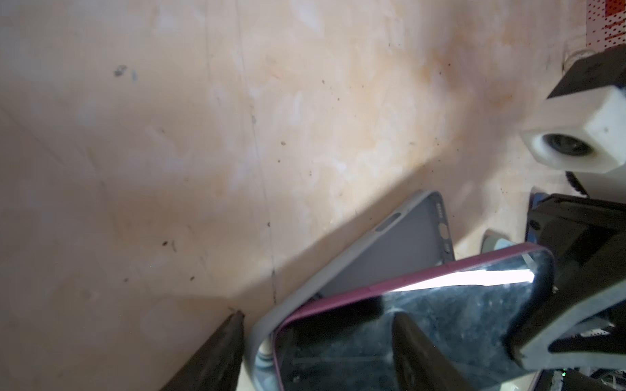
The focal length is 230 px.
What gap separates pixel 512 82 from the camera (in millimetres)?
227

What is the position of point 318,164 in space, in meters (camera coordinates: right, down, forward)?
(0.003, -0.014, 0.115)

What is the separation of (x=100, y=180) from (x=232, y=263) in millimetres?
50

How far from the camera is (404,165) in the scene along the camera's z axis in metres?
0.148

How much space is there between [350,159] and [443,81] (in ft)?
0.340

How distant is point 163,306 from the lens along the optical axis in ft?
0.278

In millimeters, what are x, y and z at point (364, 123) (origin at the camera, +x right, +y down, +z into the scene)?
(29, -38, 129)

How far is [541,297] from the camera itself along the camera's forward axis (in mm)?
120

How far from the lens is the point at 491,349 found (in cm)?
11.7

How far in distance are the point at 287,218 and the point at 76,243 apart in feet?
0.230

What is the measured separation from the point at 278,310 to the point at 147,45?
0.106m

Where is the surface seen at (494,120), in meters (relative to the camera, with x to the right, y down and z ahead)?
(0.171, -0.066, 0.212)

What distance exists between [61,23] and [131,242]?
0.205ft

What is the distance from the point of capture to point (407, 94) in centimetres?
14.6

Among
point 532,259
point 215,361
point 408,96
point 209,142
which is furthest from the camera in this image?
point 408,96

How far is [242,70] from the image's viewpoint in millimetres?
94

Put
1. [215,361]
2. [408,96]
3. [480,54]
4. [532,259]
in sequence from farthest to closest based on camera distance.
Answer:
[480,54] > [408,96] > [532,259] > [215,361]

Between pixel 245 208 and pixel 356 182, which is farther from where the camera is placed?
pixel 356 182

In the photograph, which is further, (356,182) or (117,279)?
(356,182)

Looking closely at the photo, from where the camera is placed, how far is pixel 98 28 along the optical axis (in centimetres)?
7.2

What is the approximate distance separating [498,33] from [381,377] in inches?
10.87

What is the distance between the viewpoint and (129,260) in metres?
0.079
